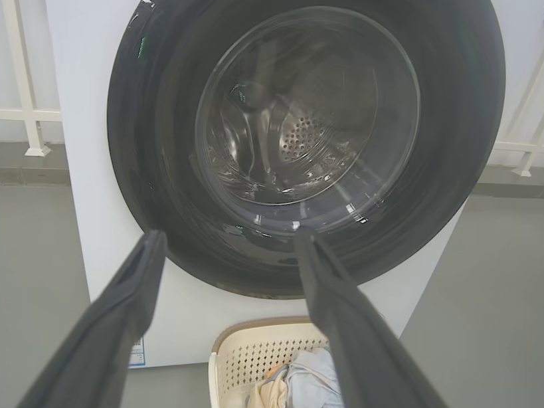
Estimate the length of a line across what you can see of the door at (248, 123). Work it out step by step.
Actual span ≈ 45.3 cm
Edges: (106, 123), (499, 123)
Span in pixels = 499 − 106 = 393 px
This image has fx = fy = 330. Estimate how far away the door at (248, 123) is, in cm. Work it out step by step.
Distance from the camera = focal length × actual span ÷ span in pixels = 330 × 45.3 ÷ 393 = 38.0 cm
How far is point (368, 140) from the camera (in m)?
0.465
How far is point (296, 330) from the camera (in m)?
0.559
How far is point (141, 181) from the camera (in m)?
0.380
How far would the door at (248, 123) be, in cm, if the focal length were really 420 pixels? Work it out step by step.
Distance from the camera = focal length × actual span ÷ span in pixels = 420 × 45.3 ÷ 393 = 48.4 cm
